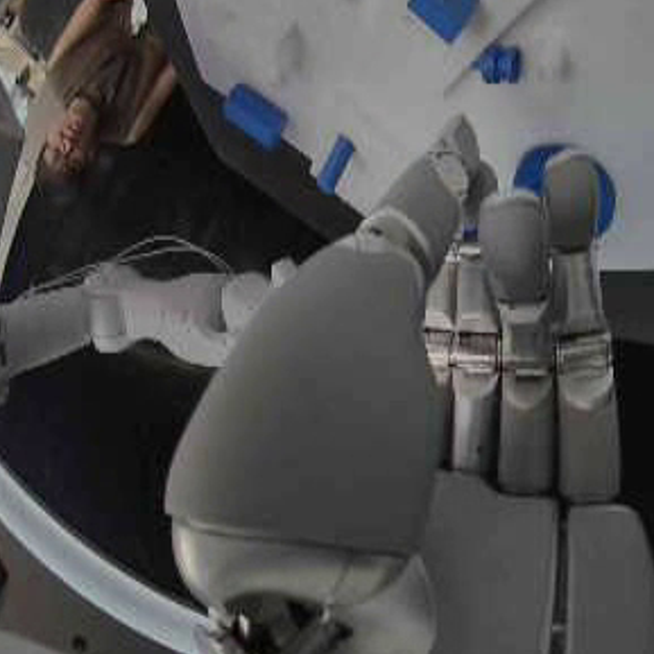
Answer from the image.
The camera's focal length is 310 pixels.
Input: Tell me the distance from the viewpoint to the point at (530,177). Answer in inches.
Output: 5.1 in
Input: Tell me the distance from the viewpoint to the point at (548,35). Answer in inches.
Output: 2.9 in
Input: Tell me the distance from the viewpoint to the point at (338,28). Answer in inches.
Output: 5.6 in
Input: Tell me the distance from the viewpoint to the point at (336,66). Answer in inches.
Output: 6.8 in
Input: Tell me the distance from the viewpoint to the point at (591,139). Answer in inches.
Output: 3.7 in
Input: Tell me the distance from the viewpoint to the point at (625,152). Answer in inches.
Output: 3.3 in
